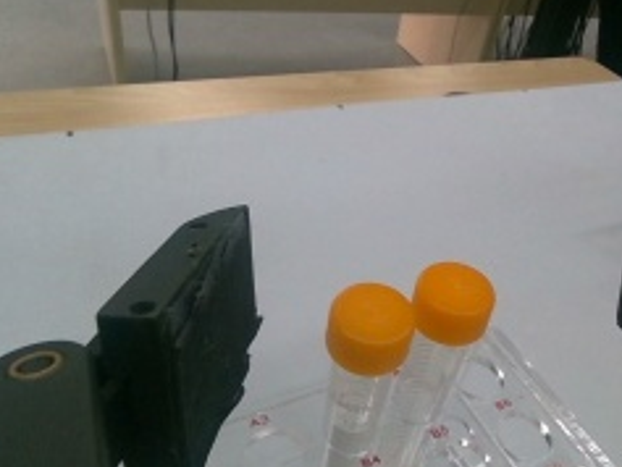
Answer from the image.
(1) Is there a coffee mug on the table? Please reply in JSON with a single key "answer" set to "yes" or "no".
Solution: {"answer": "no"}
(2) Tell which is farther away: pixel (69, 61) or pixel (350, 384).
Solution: pixel (69, 61)
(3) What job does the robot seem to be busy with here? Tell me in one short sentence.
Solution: It seems to be handling capped plastic tubes in a clear rack.
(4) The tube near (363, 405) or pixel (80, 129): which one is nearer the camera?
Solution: tube near (363, 405)
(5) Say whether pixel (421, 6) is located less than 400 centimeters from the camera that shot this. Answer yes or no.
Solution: yes
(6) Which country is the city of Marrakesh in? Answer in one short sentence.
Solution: Marrakesh is in Morocco.
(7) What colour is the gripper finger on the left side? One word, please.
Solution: Black
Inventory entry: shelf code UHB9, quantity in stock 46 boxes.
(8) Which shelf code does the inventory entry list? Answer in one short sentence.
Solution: The shelf code listed is UHB9.
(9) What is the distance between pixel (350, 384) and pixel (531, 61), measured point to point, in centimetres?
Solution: 61.6
